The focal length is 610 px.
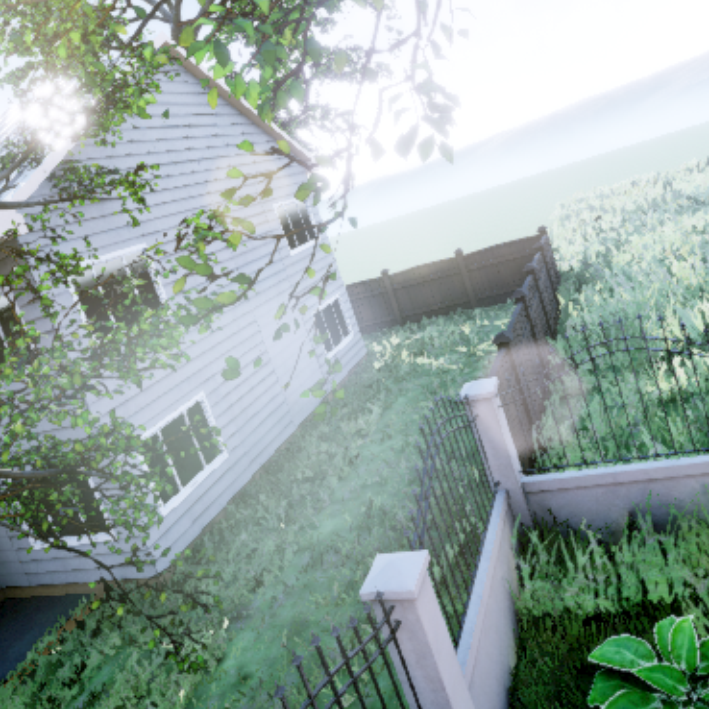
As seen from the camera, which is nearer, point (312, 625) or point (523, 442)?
point (312, 625)

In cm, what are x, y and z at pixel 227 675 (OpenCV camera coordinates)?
(-152, 380, 802)

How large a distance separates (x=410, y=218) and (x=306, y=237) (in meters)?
57.7

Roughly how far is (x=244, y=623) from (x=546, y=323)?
919 cm

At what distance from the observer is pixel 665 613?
6.82 metres

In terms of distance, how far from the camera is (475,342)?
55.6 ft

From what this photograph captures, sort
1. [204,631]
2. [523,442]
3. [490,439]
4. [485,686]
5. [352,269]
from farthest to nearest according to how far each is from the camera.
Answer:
[352,269] → [523,442] → [204,631] → [490,439] → [485,686]

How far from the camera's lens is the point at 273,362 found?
1439cm

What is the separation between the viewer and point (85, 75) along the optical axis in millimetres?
5065

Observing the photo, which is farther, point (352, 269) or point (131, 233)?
point (352, 269)

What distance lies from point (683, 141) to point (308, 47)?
61.6m

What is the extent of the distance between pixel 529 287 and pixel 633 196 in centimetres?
2081

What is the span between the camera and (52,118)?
6.71 m

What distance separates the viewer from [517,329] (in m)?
11.1

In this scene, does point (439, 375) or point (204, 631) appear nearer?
point (204, 631)

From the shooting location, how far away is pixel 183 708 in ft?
25.4

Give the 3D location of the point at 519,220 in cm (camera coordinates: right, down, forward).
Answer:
(1101, -910, 3976)

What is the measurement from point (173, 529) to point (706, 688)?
8.05 metres

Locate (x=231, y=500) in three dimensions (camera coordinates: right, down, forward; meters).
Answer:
(-2.34, 2.71, 12.31)

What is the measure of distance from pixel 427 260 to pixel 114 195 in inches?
1068

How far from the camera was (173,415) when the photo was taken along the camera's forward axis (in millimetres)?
11251

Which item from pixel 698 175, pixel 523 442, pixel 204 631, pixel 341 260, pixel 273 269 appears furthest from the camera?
pixel 341 260

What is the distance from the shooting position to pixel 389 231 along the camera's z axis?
64194 mm
